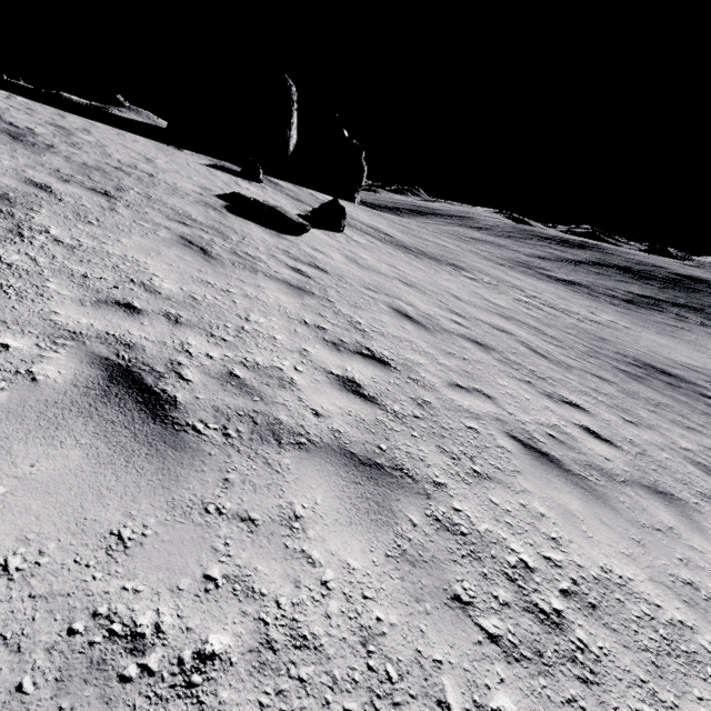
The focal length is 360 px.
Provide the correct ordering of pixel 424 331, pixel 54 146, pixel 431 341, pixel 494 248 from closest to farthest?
1. pixel 431 341
2. pixel 424 331
3. pixel 54 146
4. pixel 494 248

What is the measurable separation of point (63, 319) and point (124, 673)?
2.64 m

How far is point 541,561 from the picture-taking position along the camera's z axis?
2586 millimetres

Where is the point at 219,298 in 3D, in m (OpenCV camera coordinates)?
(-1.70, -0.71, 4.44)

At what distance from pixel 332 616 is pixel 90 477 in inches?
55.2

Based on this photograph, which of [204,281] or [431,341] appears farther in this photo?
[431,341]

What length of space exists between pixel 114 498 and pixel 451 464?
100 inches

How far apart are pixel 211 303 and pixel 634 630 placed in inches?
185

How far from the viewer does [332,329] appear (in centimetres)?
510

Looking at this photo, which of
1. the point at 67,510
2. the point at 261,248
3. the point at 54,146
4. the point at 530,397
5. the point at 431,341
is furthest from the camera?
the point at 54,146

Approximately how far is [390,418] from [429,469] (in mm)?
669

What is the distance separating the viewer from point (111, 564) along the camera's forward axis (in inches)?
60.1

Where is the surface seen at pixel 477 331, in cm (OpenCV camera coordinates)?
(303, -60, 887)

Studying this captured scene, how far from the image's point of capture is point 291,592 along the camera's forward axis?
5.64 ft

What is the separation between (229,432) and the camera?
2484 mm

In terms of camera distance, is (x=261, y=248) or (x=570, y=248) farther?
(x=570, y=248)

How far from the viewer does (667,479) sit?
16.3 feet

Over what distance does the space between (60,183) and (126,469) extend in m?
6.49

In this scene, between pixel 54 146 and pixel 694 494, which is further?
pixel 54 146

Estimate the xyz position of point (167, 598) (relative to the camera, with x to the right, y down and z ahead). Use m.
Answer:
(-0.80, 1.02, 1.50)

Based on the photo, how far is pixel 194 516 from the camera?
1.86m

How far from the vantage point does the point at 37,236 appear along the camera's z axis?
13.1ft

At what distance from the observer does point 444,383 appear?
5.00 m
